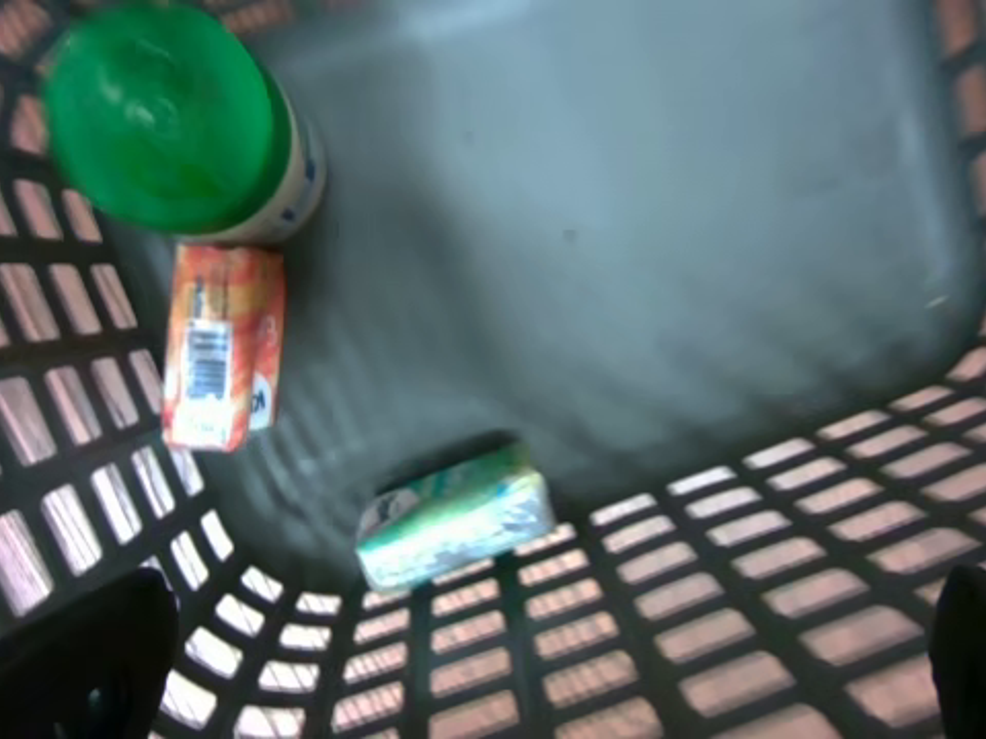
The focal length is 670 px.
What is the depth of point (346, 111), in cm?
27.8
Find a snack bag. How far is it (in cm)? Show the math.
Pixel: (226, 308)
Endpoints: (215, 448), (232, 250)
Size in the image = sqrt((232 - 215)**2 + (448 - 250)**2) = 199 px
Physical size ~ 7.1 cm
Distance = focal length * physical size / size in the image = 670 * 7.1 / 199 = 23.9 cm
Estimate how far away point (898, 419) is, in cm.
28.3
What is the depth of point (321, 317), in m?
0.288
